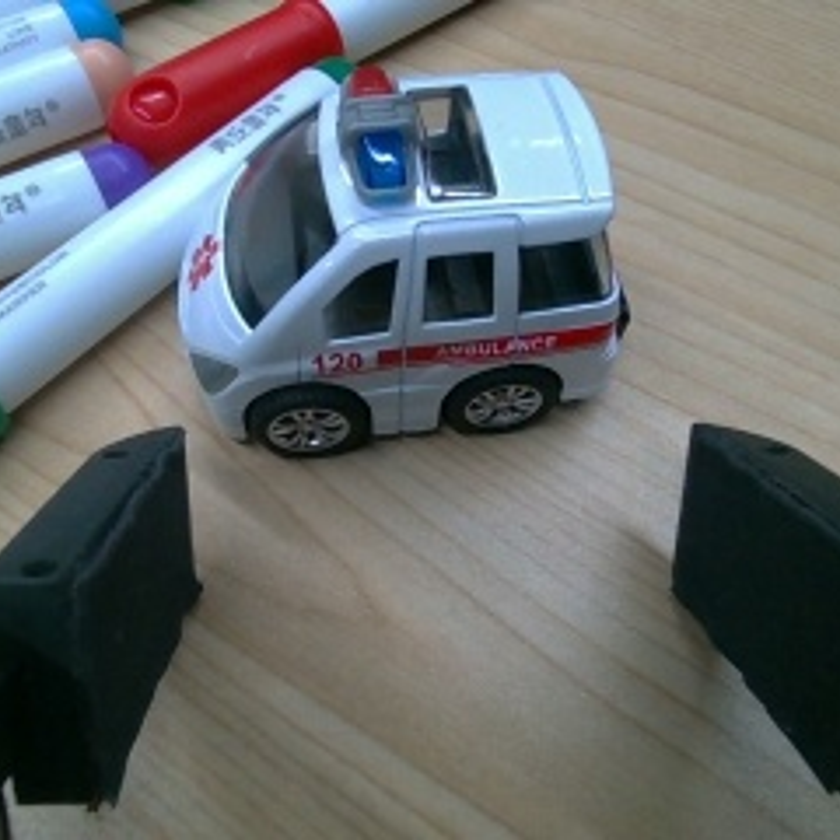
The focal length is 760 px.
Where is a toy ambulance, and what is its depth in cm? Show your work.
Pixel: (404, 306)
Opposite edges: (182, 283), (602, 226)
Span in the image = sqrt((602 - 182)^2 + (283 - 226)^2) = 424 px
Physical span ≈ 5.7 cm
Depth = focal length * physical span / span in the image = 760 * 5.7 / 424 = 10.2 cm
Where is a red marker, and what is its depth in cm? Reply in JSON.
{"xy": [183, 99], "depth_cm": 13.5}
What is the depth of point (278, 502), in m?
0.111
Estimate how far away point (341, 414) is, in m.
0.106
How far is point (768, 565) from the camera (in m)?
0.074
